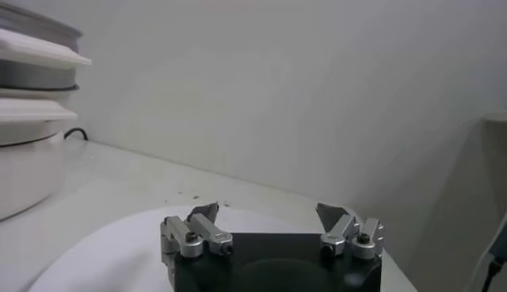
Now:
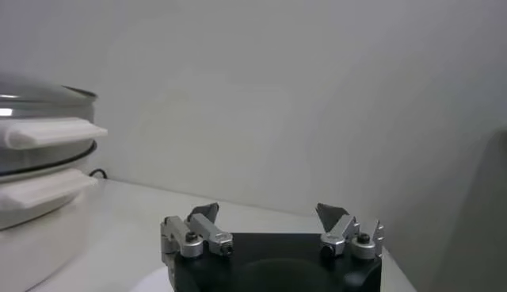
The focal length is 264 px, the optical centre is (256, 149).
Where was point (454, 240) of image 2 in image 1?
[431, 223]
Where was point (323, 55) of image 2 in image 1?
[320, 29]
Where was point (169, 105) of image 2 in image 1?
[158, 68]
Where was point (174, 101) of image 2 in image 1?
[165, 64]
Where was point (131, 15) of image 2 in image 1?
out of view
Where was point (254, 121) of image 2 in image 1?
[245, 91]
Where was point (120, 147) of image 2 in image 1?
[104, 109]
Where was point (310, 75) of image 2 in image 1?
[305, 48]
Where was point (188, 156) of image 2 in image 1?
[175, 123]
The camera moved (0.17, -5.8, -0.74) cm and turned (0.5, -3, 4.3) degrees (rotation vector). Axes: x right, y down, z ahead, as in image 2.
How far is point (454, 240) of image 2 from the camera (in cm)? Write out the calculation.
Match in image 1: (431, 223)
Lens distortion: small
Corrected for the turn = (431, 223) rotated by (-0.5, 3, -4.3) degrees = (458, 214)
Disparity in y = 214 - 240 = -26 px
Pixels from centre = 214 - 149 = 65 px
Depth = (focal length · move down - pixels from centre · move ahead) / disparity = (264 · (-5.8) - 65 · (-0.74)) / (-26) = (-1531.2 - (-48.1)) / (-26) = -1483.1 / (-26) = 57.0 cm
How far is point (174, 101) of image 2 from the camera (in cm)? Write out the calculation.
Match in image 1: (165, 64)
Lens distortion: small
Corrected for the turn = (165, 64) rotated by (-0.5, 3, -4.3) degrees = (175, 74)
Disparity in y = 74 - 101 = -27 px
Pixels from centre = 74 - 149 = -75 px
Depth = (focal length · move down - pixels from centre · move ahead) / disparity = (264 · (-5.8) - (-75) · (-0.74)) / (-27) = (-1531.2 - 55.5) / (-27) = -1586.7 / (-27) = 58.8 cm
